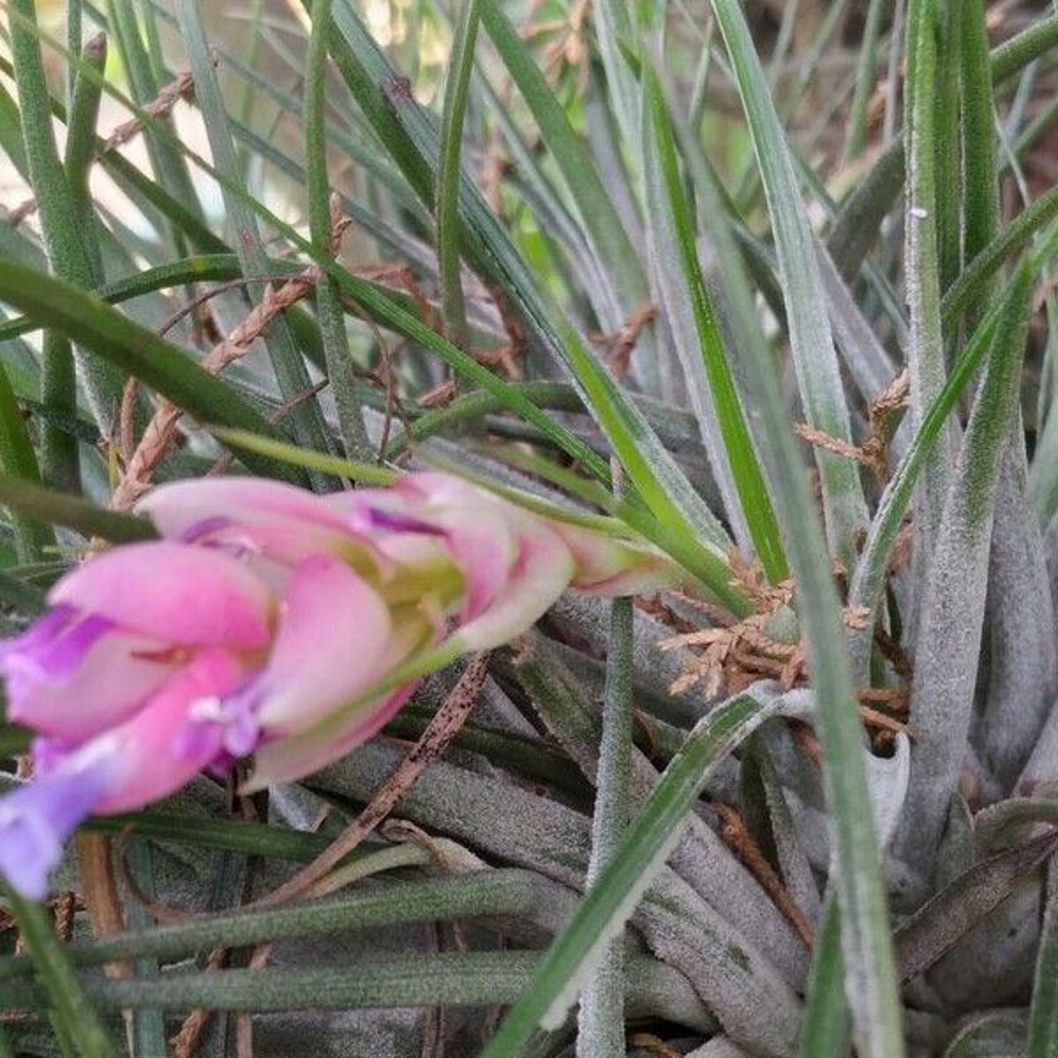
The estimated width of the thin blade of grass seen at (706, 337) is 0.5 centimetres.
